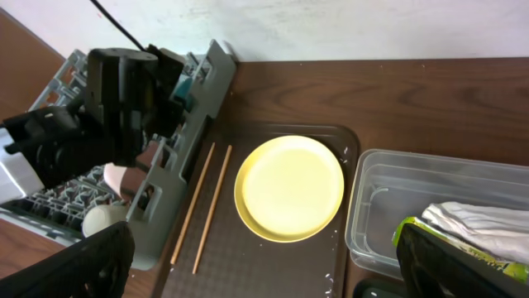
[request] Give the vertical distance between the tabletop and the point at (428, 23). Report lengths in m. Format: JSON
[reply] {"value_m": 0.076}
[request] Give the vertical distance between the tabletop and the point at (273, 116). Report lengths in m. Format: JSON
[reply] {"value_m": 0.000}
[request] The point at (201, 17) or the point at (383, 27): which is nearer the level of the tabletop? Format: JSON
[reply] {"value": "point at (383, 27)"}
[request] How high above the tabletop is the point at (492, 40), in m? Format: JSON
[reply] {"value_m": 0.035}
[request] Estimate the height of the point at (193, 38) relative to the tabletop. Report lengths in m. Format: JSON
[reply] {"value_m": 0.078}
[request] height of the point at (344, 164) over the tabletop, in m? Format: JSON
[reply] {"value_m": 0.000}
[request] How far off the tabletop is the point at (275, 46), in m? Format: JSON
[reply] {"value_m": 0.043}
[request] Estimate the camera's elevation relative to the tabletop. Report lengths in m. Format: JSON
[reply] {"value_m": 0.434}
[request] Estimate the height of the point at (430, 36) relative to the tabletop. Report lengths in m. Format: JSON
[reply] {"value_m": 0.051}
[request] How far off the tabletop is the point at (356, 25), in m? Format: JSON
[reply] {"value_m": 0.081}
